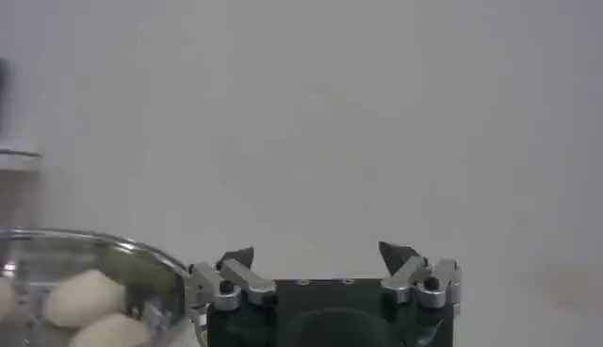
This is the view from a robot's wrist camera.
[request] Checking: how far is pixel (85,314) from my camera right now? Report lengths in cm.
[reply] 37.3 cm
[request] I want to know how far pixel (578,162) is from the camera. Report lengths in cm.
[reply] 43.5 cm
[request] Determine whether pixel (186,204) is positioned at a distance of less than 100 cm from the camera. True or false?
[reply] True
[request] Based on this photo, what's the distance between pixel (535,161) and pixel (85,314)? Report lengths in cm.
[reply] 63.6 cm
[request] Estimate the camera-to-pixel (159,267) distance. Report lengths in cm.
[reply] 39.7 cm
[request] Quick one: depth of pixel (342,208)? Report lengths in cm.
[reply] 53.4 cm
